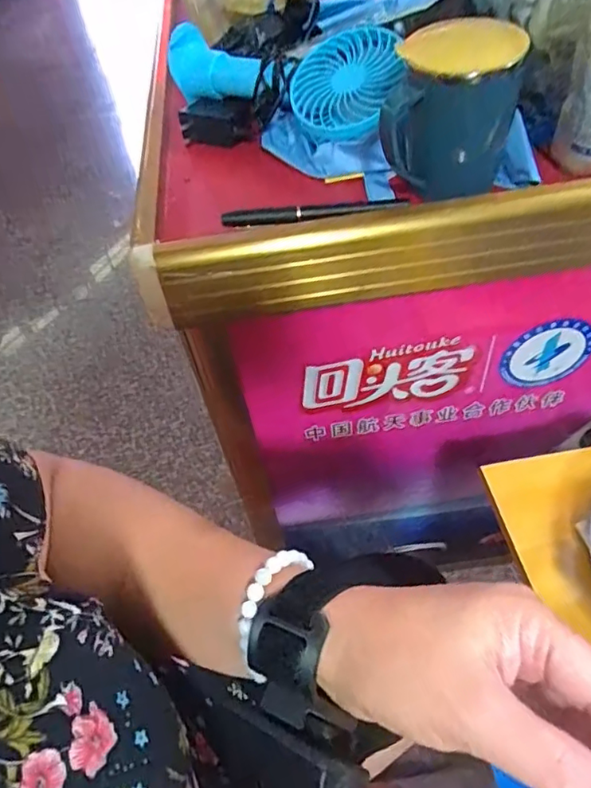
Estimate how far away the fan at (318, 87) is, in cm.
50.4
